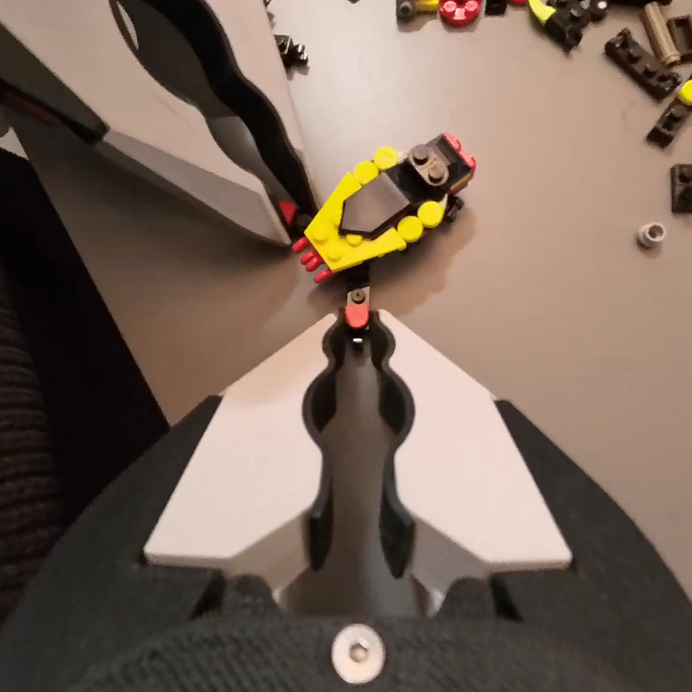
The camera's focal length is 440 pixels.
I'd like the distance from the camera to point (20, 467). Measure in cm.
It's 12.7 cm away.
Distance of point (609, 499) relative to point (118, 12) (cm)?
About 14.9 cm apart.
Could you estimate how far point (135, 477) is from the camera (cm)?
It's roughly 7.7 cm from the lens.
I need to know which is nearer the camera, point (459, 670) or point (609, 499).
That's point (459, 670).
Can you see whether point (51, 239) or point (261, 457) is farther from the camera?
It would be point (51, 239).
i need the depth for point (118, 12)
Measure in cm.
Maybe 10.8 cm.
